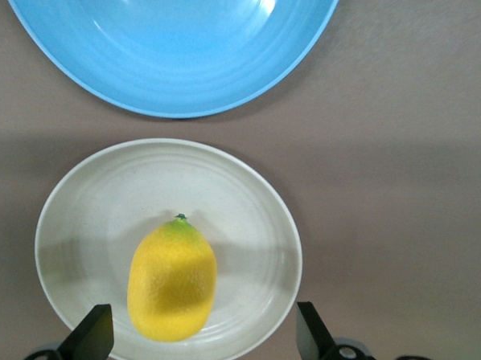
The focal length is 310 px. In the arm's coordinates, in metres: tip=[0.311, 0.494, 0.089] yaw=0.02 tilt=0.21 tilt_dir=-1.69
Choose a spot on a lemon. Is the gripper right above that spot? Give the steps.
Lemon: pixel (172, 276)
Where the gripper would land: (210, 264)
Offset right in the image ≈ -0.022 m
Offset up in the image ≈ 0.001 m
Image right, in the arm's axes = (cos(yaw), sin(yaw)) = (cos(0.02), sin(0.02)) = (1.000, 0.020)
Image up, in the arm's axes = (-sin(yaw), cos(yaw)) = (-0.020, 1.000)
Move = offset right * image right + offset up * image up = -0.022 * (1.000, 0.020) + 0.001 * (-0.020, 1.000) = (-0.022, 0.001) m
Goal = tip + move = (0.311, 0.494) + (-0.022, 0.001) = (0.289, 0.495) m
Distance to move = sqrt((-0.022)^2 + 0.001^2) = 0.022 m
Lined up (within 0.02 m)? 0.022 >= 0.02, so no
